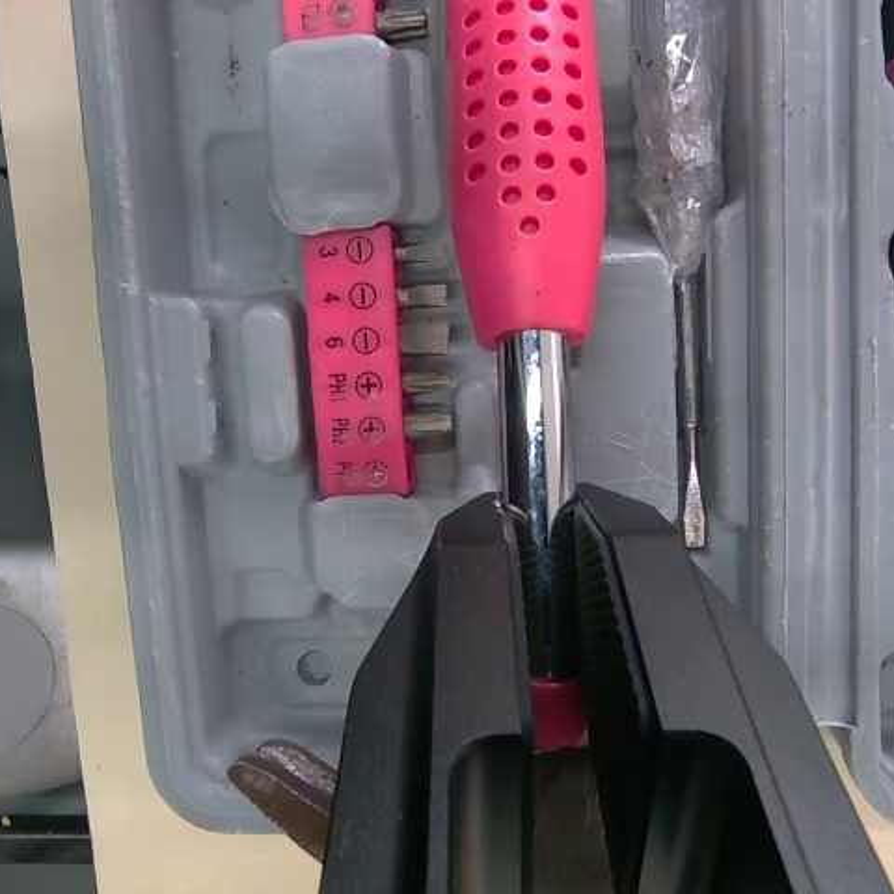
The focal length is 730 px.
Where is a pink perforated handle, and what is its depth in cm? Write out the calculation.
Location: (526, 107)
Edges: (449, 174), (604, 172)
Span in the image = √((604 - 449)² + (174 - 172)²) = 155 px
Physical span ≈ 2.1 cm
Depth = focal length × physical span / span in the image = 730 × 2.1 / 155 = 9.9 cm
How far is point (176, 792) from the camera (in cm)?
13.5
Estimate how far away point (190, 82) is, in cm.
13.5
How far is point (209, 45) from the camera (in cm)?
13.4
